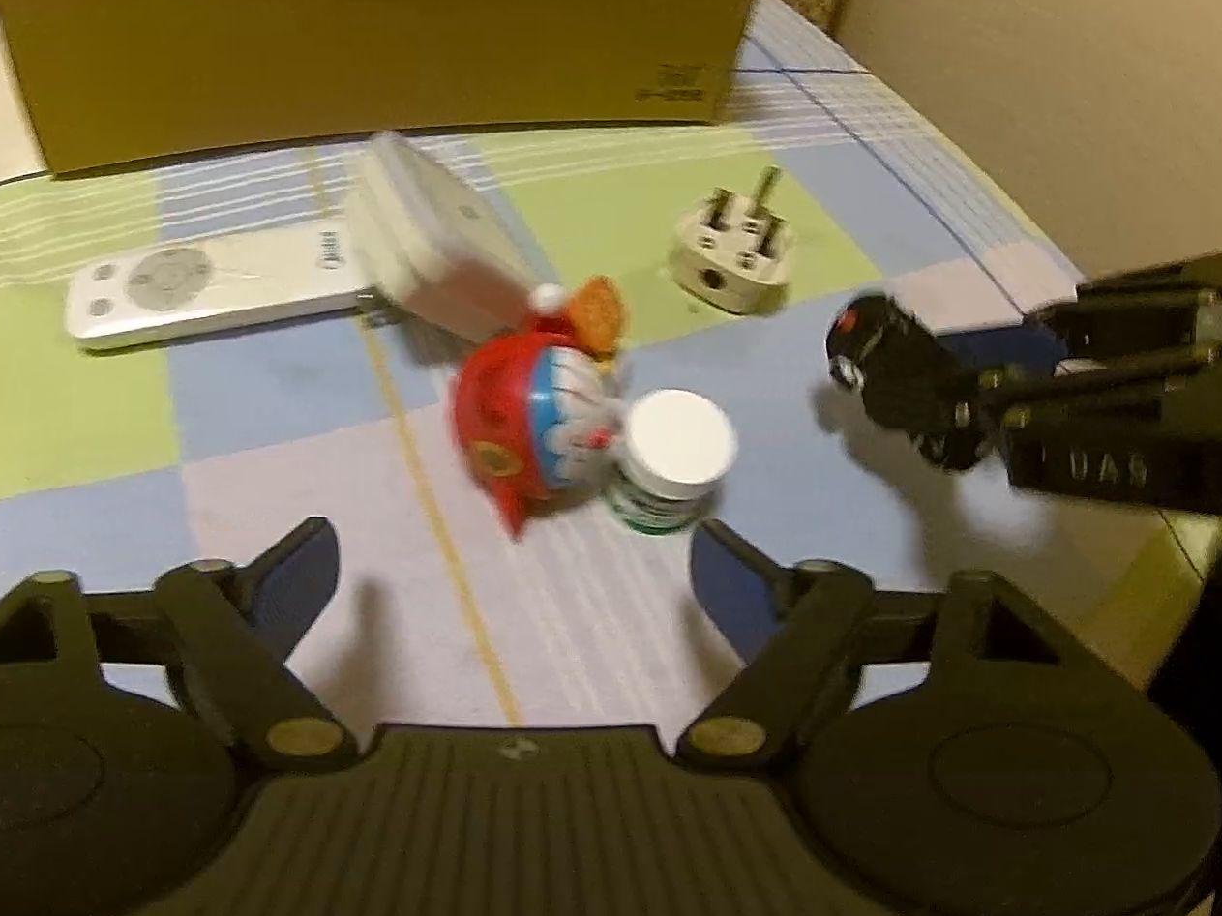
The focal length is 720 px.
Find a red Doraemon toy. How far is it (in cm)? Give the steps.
Location: (536, 416)
Endpoints: (505, 336), (601, 459)
Size in pixels = sqrt((601 - 505)**2 + (459 - 336)**2) = 156 px
True size ~ 4.1 cm
Distance = focal length * true size / size in pixels = 720 * 4.1 / 156 = 18.9 cm
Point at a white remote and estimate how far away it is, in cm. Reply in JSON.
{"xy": [283, 272], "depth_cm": 23.8}
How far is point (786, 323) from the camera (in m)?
0.269
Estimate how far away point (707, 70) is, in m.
0.325
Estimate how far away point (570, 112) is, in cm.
32.9
